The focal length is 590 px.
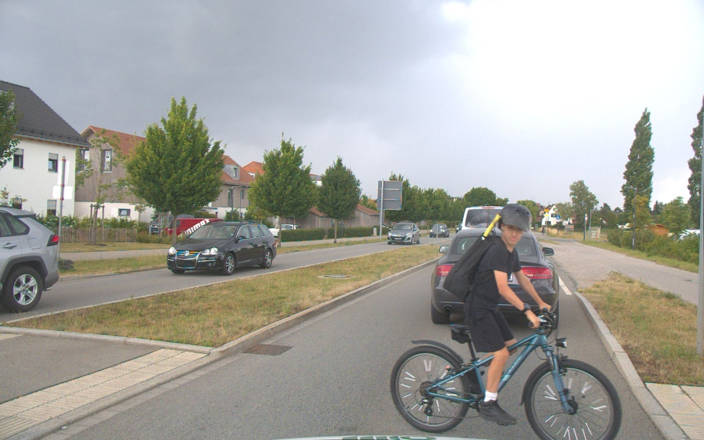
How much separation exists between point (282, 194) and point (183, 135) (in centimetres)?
1224

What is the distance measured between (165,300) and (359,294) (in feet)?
12.4

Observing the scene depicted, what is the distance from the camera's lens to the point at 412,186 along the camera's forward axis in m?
73.7

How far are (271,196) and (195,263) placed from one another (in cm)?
2246

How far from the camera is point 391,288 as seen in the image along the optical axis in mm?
13398

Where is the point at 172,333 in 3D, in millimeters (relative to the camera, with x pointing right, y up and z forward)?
(-2345, -1415, 7510)

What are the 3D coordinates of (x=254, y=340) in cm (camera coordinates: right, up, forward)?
(-130, -149, 745)

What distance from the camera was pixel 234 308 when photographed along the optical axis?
9729 mm

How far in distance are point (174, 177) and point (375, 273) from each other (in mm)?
13153

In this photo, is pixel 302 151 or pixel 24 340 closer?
pixel 24 340

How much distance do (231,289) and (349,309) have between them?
3.01 meters

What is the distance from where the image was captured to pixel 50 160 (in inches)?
1511

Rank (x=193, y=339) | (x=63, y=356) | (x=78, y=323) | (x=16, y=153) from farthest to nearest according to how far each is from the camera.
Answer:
(x=16, y=153), (x=78, y=323), (x=193, y=339), (x=63, y=356)

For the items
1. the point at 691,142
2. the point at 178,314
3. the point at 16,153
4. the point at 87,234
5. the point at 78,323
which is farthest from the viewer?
the point at 691,142

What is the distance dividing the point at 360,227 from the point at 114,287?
65098mm

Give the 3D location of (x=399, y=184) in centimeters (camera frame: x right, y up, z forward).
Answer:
(428, 313, 6055)

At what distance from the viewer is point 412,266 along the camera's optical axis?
61.0ft

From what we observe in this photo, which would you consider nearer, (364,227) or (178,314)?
(178,314)

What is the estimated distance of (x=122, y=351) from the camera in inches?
263

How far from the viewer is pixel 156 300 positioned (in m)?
10.3

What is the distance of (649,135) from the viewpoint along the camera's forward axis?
235 feet

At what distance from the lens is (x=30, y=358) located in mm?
6189

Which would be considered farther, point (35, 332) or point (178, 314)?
point (178, 314)
